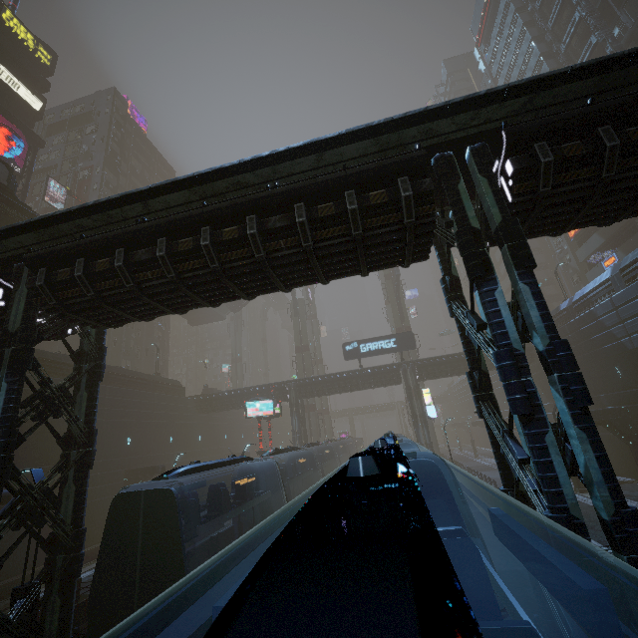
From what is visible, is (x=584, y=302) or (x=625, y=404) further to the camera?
(x=584, y=302)

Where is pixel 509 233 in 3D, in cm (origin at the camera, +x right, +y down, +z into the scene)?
(440, -196, 735)

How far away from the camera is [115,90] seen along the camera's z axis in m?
51.4

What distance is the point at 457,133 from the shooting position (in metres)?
7.96

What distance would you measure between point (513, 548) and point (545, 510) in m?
4.18

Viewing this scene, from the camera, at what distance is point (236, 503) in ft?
39.8

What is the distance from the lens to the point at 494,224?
7.57 metres

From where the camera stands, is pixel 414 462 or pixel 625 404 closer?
pixel 414 462

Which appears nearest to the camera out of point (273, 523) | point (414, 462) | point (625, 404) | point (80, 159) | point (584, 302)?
point (414, 462)

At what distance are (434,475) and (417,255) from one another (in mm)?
5906

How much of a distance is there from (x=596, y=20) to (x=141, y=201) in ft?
154

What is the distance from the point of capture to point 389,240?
8.78 meters

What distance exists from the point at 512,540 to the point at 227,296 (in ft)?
31.6

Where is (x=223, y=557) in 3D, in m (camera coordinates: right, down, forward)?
(-2.93, 7.34, 9.81)

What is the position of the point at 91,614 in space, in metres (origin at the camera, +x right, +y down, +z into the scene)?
(-5.70, 7.39, 7.98)

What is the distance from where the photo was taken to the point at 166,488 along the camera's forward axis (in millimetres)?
8578

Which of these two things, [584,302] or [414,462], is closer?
[414,462]

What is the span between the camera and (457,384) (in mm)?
73938

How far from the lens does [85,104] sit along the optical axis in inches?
2039

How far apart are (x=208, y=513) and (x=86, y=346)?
7.42 m

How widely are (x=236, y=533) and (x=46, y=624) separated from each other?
6.53 meters

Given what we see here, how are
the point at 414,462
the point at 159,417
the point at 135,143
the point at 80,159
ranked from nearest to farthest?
1. the point at 414,462
2. the point at 159,417
3. the point at 80,159
4. the point at 135,143

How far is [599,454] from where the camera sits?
571cm
